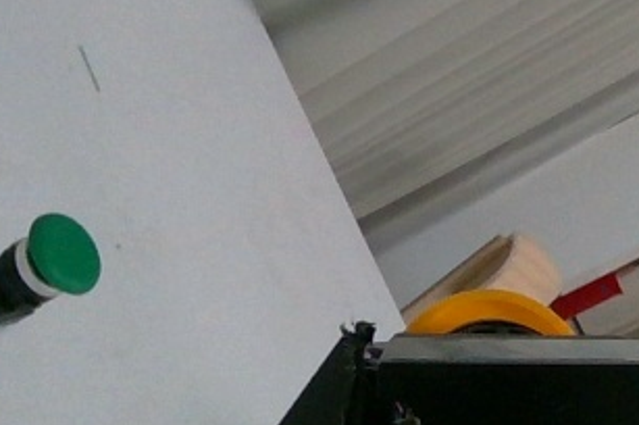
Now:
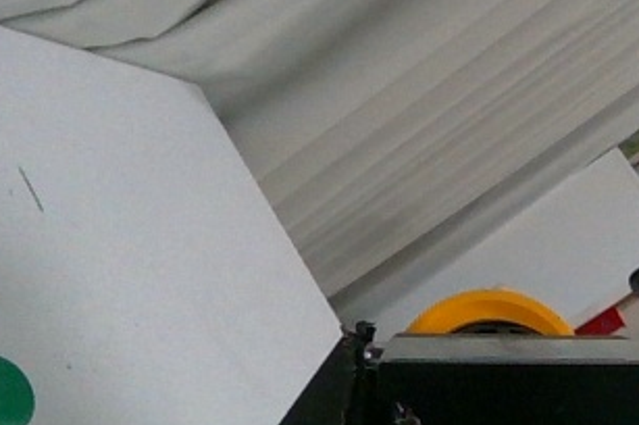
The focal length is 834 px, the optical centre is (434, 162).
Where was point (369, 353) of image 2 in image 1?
on the gripper
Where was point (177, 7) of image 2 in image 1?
out of view
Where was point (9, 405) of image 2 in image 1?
[77, 265]
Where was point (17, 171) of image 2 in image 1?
[77, 49]
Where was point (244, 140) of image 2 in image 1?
[288, 54]
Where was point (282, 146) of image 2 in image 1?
[323, 66]
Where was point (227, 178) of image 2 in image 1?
[271, 89]
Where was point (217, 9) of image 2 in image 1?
out of view
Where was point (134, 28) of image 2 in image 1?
out of view
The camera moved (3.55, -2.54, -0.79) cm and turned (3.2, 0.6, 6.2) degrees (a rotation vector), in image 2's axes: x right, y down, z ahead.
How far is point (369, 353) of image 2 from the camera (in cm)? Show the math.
Same point in image 1: it moves with the camera, so can't triangulate
Depth ~ 9.1 cm
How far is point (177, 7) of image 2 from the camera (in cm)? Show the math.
Same point in image 1: out of view, so can't triangulate
Depth ~ 77.1 cm
